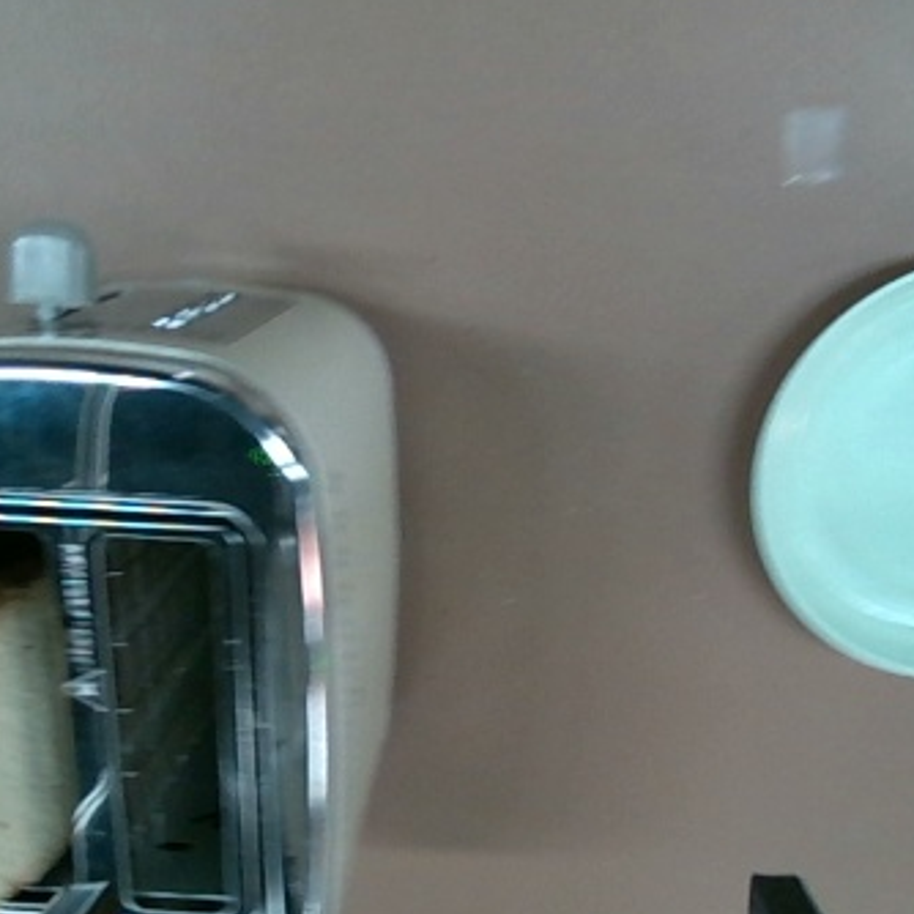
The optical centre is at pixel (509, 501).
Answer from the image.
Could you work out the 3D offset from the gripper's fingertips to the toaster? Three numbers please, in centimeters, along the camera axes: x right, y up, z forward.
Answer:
[-9.0, 7.8, 14.7]
